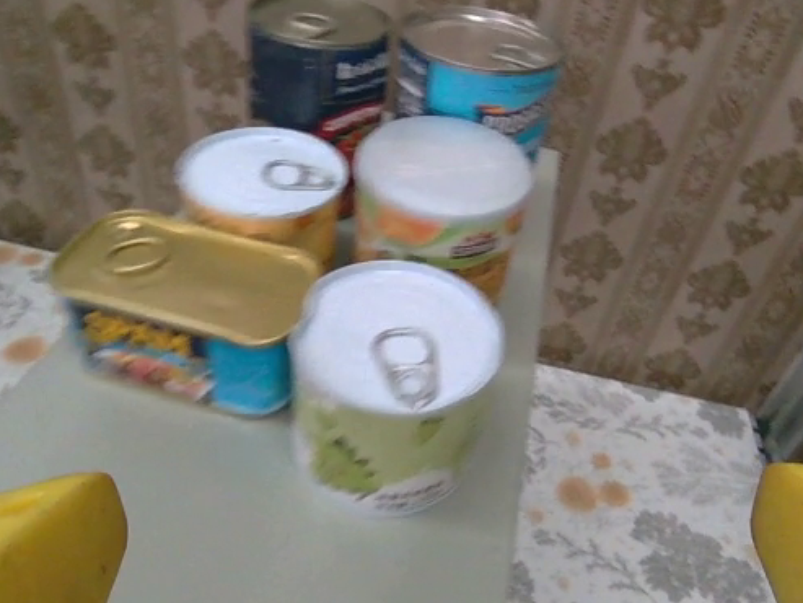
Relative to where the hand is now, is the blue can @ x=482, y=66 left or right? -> Right.
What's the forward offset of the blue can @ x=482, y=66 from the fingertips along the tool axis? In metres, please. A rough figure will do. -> Approximately 0.23 metres.
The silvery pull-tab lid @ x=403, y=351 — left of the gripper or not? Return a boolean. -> True
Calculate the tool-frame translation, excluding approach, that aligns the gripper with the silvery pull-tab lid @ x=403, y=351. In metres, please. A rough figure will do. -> 0.01 metres to the left, then 0.05 metres down.
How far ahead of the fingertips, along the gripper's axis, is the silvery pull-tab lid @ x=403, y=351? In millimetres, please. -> Approximately 116 millimetres.
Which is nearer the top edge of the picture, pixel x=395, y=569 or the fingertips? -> The fingertips.
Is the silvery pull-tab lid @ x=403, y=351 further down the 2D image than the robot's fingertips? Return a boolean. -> False.
